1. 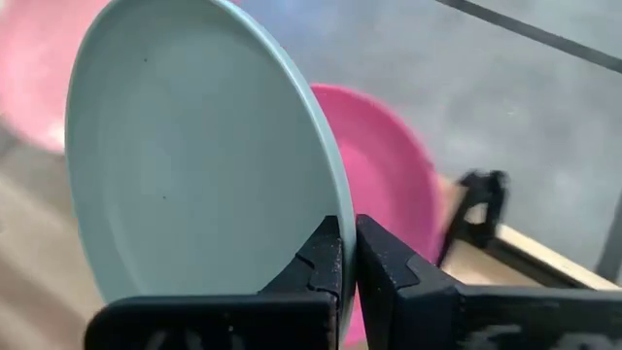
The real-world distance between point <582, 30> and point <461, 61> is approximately sixty centimetres.
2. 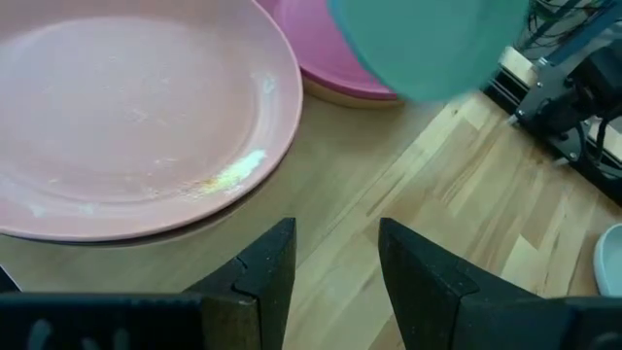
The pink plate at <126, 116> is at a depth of eighteen centimetres.
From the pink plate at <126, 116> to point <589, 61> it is fifty-nine centimetres.
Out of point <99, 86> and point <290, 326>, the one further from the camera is point <290, 326>.
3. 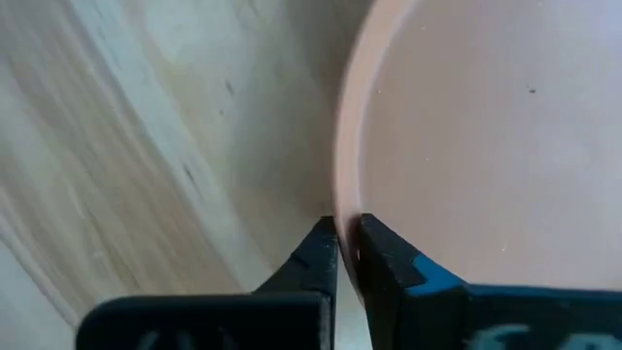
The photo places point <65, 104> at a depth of ten centimetres.
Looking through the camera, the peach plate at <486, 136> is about eleven centimetres away.
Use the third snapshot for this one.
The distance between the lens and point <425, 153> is eleven centimetres.
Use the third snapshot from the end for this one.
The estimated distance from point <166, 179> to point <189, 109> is four centimetres.
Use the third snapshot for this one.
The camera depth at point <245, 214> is twelve centimetres.
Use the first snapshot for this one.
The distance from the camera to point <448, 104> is one hundred thirty-seven centimetres.
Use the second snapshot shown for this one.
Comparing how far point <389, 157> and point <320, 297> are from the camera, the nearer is point <389, 157>.
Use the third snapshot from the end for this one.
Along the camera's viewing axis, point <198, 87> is fourteen centimetres out.
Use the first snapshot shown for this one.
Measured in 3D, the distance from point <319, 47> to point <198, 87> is one hundred forty-nine centimetres.
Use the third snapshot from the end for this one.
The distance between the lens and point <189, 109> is fifteen centimetres.
